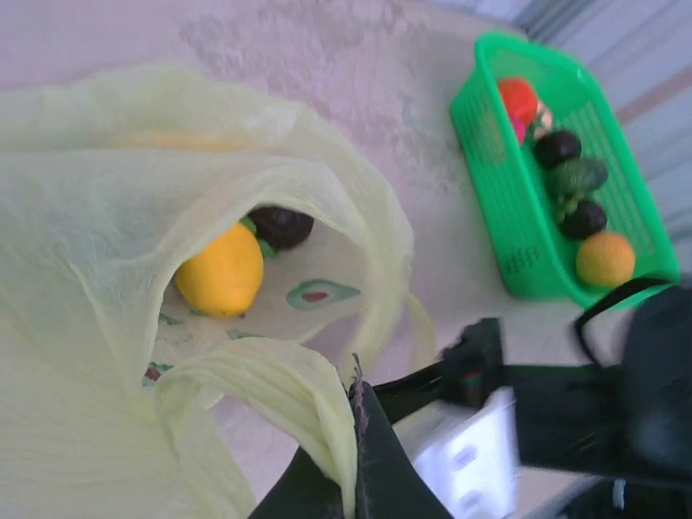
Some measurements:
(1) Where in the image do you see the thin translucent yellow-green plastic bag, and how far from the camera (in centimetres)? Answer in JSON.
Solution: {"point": [98, 216], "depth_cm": 29.7}
